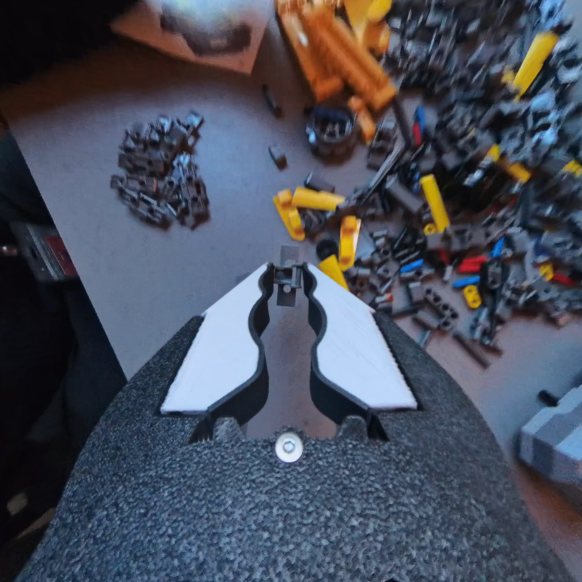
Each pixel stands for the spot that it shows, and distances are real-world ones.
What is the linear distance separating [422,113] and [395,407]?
0.697ft

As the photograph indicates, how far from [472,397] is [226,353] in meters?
0.186

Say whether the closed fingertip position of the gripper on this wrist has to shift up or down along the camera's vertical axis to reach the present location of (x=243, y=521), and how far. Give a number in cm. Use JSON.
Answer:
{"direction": "down", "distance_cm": 5.3}

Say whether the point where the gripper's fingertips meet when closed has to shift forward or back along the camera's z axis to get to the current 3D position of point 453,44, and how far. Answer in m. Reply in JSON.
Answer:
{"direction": "forward", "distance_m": 0.029}

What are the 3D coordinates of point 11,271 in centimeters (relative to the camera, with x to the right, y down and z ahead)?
(-28.0, -2.0, 24.5)

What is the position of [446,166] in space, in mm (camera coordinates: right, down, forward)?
(110, -88, 173)

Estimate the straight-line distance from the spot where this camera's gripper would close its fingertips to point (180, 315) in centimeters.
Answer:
10.1

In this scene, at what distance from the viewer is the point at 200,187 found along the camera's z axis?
0.192 meters

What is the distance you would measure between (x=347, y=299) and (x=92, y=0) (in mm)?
288

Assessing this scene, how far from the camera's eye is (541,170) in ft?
0.554

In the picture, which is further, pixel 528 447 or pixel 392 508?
pixel 528 447

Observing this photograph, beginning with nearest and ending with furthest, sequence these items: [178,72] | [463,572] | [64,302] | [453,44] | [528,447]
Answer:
[463,572], [528,447], [453,44], [178,72], [64,302]

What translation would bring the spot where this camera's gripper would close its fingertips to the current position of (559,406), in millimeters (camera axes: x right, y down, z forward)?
(175, 89, 6)

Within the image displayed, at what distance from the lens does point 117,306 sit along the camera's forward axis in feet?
0.641

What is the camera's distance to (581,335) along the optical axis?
0.171m

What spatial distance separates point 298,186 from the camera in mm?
191

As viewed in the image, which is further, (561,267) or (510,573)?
(561,267)

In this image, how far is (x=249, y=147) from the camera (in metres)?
0.196

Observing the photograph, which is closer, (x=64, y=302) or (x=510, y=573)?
(x=510, y=573)

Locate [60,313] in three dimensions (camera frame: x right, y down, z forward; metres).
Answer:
(-0.253, 0.024, 0.267)

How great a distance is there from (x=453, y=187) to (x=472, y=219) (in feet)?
0.095

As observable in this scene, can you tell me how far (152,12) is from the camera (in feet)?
0.666

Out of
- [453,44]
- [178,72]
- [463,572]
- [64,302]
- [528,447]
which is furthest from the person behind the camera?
[64,302]

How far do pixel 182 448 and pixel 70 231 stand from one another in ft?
0.766

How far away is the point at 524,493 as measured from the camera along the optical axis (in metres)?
0.168

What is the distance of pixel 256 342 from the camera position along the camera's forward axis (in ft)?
0.270

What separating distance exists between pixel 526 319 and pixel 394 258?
0.101 m
